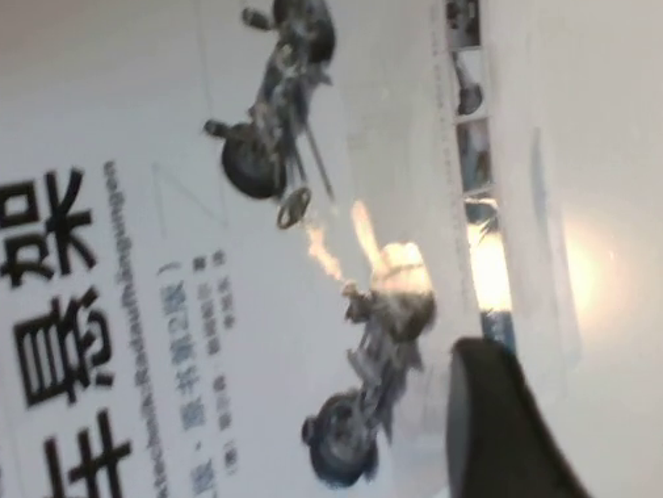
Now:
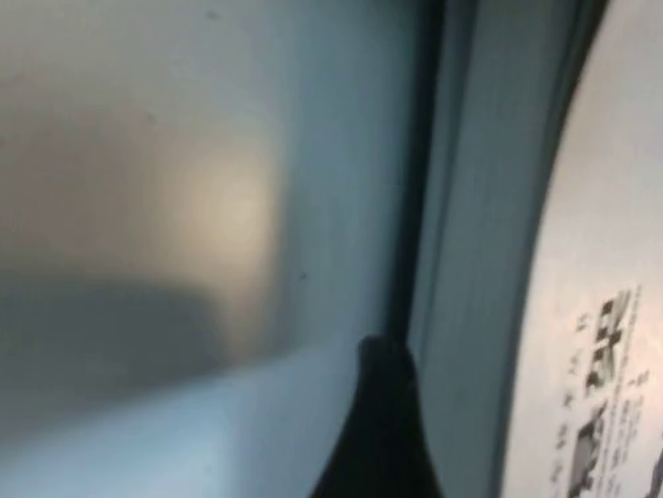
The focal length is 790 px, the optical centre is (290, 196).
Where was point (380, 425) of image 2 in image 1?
on the gripper
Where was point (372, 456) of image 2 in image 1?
on the gripper
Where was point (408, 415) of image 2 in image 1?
on the gripper
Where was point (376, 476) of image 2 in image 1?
on the gripper
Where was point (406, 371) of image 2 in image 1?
on the gripper
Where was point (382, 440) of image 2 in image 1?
on the gripper
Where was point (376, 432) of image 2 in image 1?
on the gripper
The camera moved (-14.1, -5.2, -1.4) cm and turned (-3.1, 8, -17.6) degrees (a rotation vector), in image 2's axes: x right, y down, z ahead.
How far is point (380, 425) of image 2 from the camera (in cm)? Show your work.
In image 1: it moves with the camera, so can't triangulate
Depth by eye ≈ 8.6 cm
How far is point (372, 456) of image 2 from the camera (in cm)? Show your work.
In image 1: it moves with the camera, so can't triangulate
Depth by eye ≈ 8.0 cm
